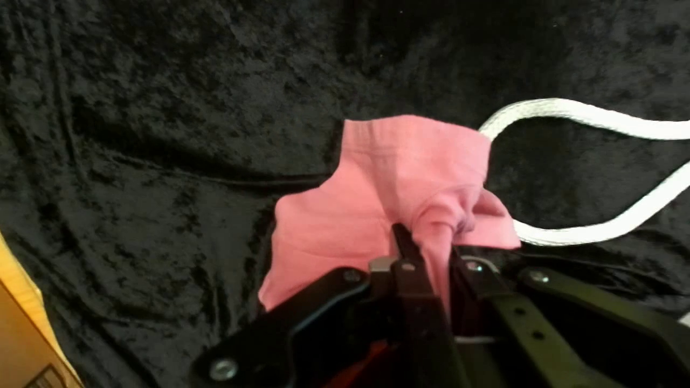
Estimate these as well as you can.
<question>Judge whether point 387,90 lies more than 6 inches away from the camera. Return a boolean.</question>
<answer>true</answer>
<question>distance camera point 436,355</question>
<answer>Point 436,355 sits about 3.2 inches away.</answer>
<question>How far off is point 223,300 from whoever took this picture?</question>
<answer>About 12.6 inches from the camera.</answer>
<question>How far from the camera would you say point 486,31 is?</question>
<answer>Depth: 11.5 inches.</answer>
